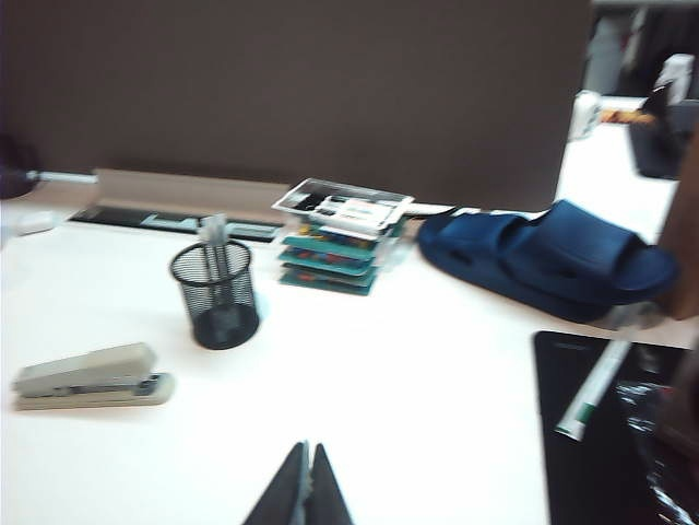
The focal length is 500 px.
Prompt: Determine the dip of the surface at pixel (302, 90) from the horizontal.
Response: 89 deg

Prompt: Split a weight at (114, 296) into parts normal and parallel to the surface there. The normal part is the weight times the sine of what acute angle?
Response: 90 deg

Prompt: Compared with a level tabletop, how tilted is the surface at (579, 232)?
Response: 26 deg

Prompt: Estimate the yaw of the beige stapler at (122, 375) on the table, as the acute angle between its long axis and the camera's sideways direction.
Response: 4 deg

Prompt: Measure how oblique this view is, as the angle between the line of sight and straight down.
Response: 56 deg

